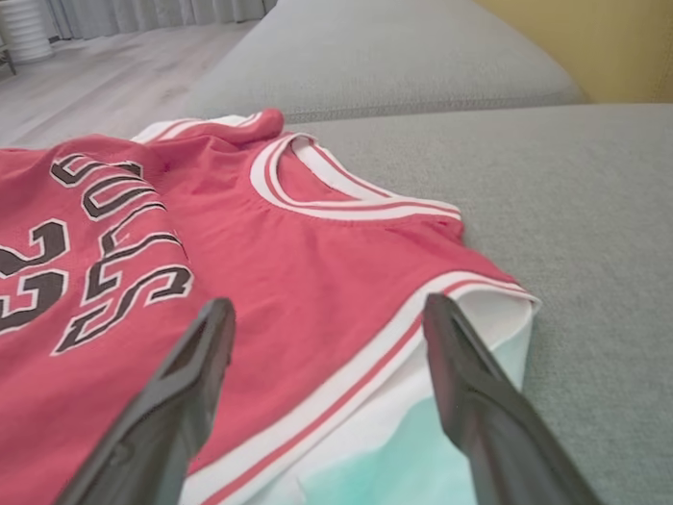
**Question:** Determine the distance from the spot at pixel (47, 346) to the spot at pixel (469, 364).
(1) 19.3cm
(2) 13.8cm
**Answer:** 1

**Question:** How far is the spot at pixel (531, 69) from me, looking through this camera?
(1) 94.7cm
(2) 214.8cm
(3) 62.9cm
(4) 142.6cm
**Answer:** 3

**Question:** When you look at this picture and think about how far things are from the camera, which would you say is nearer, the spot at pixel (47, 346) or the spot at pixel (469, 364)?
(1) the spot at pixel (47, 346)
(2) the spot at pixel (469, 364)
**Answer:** 2

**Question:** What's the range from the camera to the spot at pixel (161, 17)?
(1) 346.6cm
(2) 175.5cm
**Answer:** 1

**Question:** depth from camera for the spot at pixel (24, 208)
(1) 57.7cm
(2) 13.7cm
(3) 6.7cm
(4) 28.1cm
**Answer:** 4

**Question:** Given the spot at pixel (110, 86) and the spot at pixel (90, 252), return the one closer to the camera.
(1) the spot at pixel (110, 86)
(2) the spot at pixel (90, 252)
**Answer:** 2

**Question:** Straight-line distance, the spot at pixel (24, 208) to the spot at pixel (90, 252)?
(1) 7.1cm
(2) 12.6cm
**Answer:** 1

